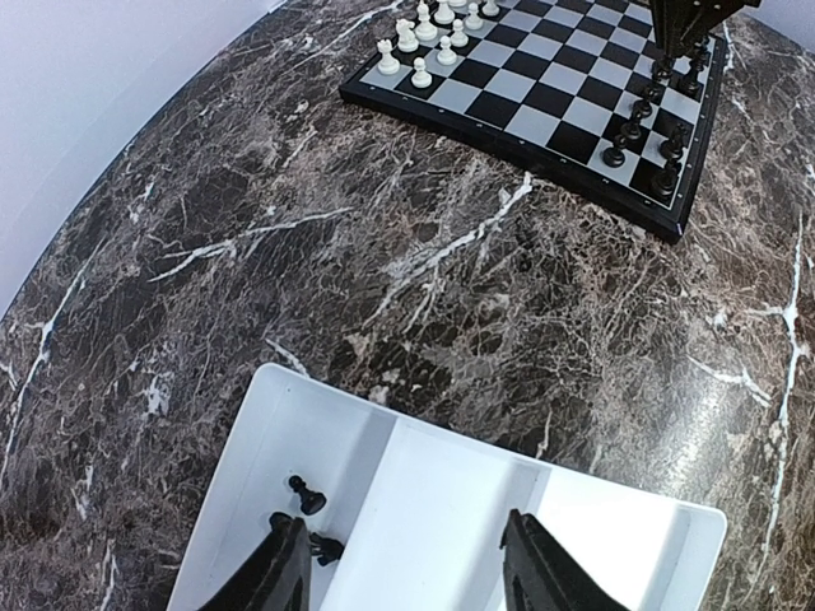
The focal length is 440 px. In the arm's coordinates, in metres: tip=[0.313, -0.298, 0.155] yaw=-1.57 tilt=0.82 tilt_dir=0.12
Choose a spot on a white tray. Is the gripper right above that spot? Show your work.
White tray: at (423, 495)
Going straight down, the gripper lands at: (439, 505)
Gap right in the picture ≈ -0.009 m
Gap up in the picture ≈ 0.005 m
Picture right, in the arm's axes = (cos(yaw), sin(yaw)) = (cos(-1.57), sin(-1.57)) = (0.001, -1.000)
Picture up, in the arm's axes = (-sin(yaw), cos(yaw)) = (1.000, 0.001)
Move = gap right × picture right + gap up × picture up = -0.009 × (0.001, -1.000) + 0.005 × (1.000, 0.001) = (0.005, 0.009) m
New position = tip + move = (0.313, -0.298) + (0.005, 0.009) = (0.318, -0.289) m
Distance to move = √(0.005² + 0.009²) = 0.010 m
Lined up (within 0.02 m)? 0.010 < 0.02, so yes
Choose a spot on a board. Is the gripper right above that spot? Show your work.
Board: at (544, 83)
Going straight down, the gripper lands at: (439, 505)
Gap right in the picture ≈ 0.099 m
Gap up in the picture ≈ 0.288 m
Picture right, in the arm's axes = (cos(yaw), sin(yaw)) = (cos(-1.57), sin(-1.57)) = (0.001, -1.000)
Picture up, in the arm's axes = (-sin(yaw), cos(yaw)) = (1.000, 0.001)
Move = gap right × picture right + gap up × picture up = 0.099 × (0.001, -1.000) + 0.288 × (1.000, 0.001) = (0.288, -0.099) m
New position = tip + move = (0.313, -0.298) + (0.288, -0.099) = (0.601, -0.397) m
Distance to move = √(0.288² + (-0.099)²) = 0.305 m
Lined up (within 0.02 m)? 0.305 ≥ 0.02, so no
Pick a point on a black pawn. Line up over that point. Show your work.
Black pawn: at (312, 502)
Going straight down, the gripper lands at: (439, 505)
Gap right in the picture ≈ -0.069 m
Gap up in the picture ≈ 0.001 m
Picture right, in the arm's axes = (cos(yaw), sin(yaw)) = (cos(-1.57), sin(-1.57)) = (0.001, -1.000)
Picture up, in the arm's axes = (-sin(yaw), cos(yaw)) = (1.000, 0.001)
Move = gap right × picture right + gap up × picture up = -0.069 × (0.001, -1.000) + 0.001 × (1.000, 0.001) = (0.001, 0.069) m
New position = tip + move = (0.313, -0.298) + (0.001, 0.069) = (0.314, -0.229) m
Distance to move = √(0.001² + 0.069²) = 0.069 m
Lined up to begin with (within 0.02 m)? 0.069 ≥ 0.02, so no
